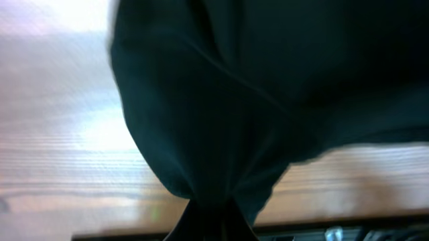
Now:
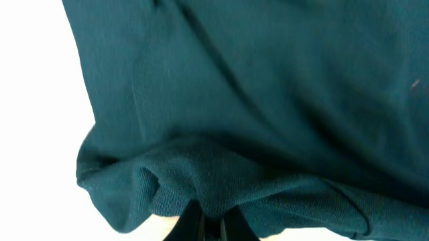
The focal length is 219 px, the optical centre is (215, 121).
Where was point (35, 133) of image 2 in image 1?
[89, 32]
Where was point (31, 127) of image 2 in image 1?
[86, 27]
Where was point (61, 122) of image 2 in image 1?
[106, 20]
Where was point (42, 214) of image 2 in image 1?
[109, 99]
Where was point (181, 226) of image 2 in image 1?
on the gripper
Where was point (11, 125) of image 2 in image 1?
[72, 27]
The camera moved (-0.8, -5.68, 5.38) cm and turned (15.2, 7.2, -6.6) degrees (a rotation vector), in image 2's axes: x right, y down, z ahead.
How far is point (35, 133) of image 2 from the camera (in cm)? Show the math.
Same point in image 1: (89, 32)
Lens distortion: small
With the camera's turn undone = (89, 32) rotated by (-15.2, -7.2, 6.6) degrees = (70, 75)
Shift in y = 75 - 133 = -58 px
Pixels from centre = 75 - 121 = -46 px
Depth = (focal length * move down - pixels from centre * move ahead) / shift = (219 * (-5.68) - (-46) * 5.38) / (-58) = (-1243.92 - (-247.48)) / (-58) = -996.44 / (-58) = 17.2 cm
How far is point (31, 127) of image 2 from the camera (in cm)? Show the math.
Same point in image 1: (86, 27)
Lens distortion: small
With the camera's turn undone = (86, 27) rotated by (-15.2, -7.2, 6.6) degrees = (68, 70)
Shift in y = 70 - 127 = -57 px
Pixels from centre = 70 - 121 = -51 px
Depth = (focal length * move down - pixels from centre * move ahead) / shift = (219 * (-5.68) - (-51) * 5.38) / (-57) = (-1243.92 - (-274.38)) / (-57) = -969.54 / (-57) = 17.0 cm
